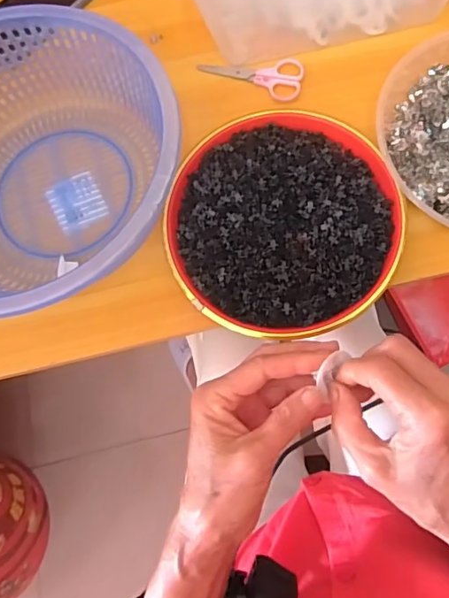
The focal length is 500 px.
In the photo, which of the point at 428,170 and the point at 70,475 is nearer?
the point at 428,170

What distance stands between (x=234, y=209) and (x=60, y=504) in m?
0.713

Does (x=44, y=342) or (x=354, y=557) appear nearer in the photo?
(x=354, y=557)

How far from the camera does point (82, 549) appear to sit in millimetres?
957

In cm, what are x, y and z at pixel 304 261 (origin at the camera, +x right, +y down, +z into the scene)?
(7.5, -3.7, 45.1)

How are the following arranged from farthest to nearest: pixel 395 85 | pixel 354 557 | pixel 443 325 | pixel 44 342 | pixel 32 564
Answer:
pixel 32 564
pixel 443 325
pixel 44 342
pixel 395 85
pixel 354 557

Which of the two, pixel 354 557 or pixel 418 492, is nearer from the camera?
pixel 418 492

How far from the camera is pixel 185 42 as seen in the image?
1.752ft

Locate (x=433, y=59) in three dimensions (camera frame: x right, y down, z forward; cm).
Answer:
(22.0, -25.3, 47.1)

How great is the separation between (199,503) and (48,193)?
35.1 centimetres

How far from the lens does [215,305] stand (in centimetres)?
44.6

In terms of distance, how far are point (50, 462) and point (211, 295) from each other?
64.2 cm

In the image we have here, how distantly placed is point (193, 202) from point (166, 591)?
0.301 m

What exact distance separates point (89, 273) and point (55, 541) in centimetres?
72.1

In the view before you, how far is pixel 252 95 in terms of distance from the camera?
0.504 metres

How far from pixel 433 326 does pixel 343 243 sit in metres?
0.443

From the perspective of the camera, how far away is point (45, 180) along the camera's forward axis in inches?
20.70

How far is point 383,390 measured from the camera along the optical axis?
277 millimetres

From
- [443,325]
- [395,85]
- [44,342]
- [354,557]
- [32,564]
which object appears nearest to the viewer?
[354,557]

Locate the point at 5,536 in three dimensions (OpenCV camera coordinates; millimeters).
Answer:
(-308, 333, 830)

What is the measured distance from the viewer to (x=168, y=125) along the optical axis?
0.398m

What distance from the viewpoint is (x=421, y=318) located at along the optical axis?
0.813 m

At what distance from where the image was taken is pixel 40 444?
952mm
